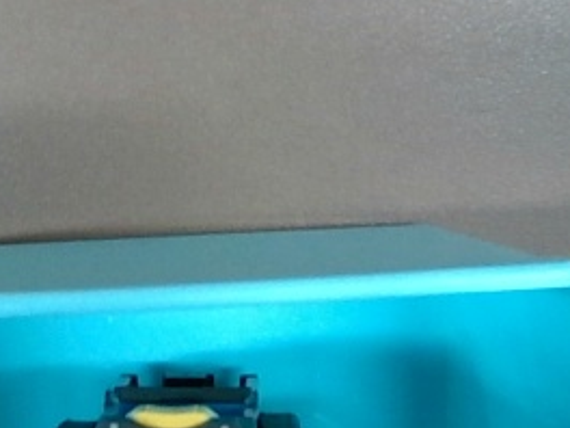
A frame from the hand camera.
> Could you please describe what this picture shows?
A bright turquoise, box-like object with a raised edge fills the lower part of the view in front of a plain grey-brown surface, with part of a dark device with a yellow piece at the bottom.
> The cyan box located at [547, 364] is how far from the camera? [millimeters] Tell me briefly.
Around 140 millimeters.
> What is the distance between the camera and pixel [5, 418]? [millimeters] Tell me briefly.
About 183 millimeters.
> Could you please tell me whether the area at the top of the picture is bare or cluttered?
Bare
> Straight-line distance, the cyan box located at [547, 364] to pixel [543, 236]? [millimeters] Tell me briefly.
About 53 millimeters apart.
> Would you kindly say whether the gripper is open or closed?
It isn't possible to tell from this view, as too little of the gripper is visible.
